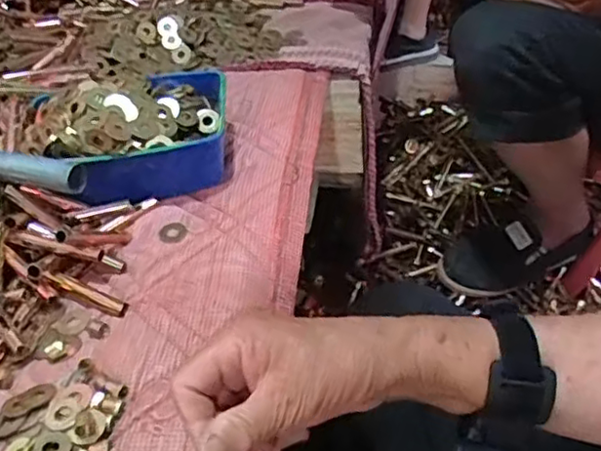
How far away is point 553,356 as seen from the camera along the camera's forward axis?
351 mm

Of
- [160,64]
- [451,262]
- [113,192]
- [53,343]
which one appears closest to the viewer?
[53,343]

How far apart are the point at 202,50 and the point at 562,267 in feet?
2.291

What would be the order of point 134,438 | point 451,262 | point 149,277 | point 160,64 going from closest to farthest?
point 134,438, point 149,277, point 160,64, point 451,262

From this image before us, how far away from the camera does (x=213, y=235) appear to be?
0.568 meters

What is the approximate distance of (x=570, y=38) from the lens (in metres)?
0.749

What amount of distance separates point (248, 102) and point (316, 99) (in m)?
0.083

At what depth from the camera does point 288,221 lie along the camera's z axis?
1.929 feet

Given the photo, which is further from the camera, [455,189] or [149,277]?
[455,189]

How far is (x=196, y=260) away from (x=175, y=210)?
0.076 m

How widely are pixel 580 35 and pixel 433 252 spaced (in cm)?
46.1

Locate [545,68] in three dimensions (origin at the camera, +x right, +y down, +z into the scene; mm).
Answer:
(285, -182, 746)

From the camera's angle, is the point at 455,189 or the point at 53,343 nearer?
the point at 53,343

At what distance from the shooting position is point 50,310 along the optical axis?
1.696 ft

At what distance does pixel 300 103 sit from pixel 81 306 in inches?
13.54

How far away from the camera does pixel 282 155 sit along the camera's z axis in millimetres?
657

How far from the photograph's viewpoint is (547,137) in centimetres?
86.1

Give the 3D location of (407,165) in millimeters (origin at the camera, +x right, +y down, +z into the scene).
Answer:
(199, -112, 1199)

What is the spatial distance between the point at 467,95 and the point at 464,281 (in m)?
0.374

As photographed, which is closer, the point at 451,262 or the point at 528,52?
the point at 528,52

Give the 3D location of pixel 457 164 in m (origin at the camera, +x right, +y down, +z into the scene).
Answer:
(0.285, -0.111, 1.170)

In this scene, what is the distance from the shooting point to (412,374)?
34.1 cm

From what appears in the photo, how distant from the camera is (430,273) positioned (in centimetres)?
112.7
